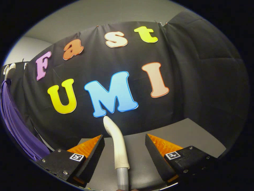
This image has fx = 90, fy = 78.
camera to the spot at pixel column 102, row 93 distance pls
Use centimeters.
60.2
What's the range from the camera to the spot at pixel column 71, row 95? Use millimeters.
589
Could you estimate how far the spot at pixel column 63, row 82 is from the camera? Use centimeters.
57.3
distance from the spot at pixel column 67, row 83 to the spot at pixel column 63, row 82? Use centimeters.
4.3
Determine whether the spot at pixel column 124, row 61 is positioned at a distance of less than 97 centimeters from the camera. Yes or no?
yes
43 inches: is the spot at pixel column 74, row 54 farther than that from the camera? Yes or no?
no
